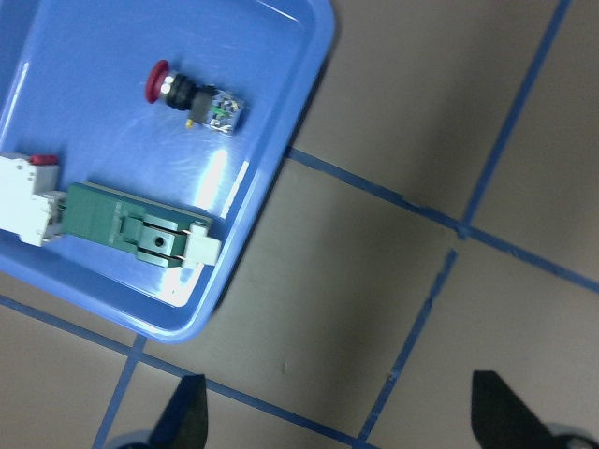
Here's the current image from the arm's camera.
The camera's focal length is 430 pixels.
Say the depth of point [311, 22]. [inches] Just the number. 14.1
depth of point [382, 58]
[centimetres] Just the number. 38.1
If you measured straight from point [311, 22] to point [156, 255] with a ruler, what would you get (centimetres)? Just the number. 23.2
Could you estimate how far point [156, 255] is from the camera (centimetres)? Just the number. 36.3
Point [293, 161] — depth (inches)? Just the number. 15.6
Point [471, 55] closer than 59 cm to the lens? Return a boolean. true
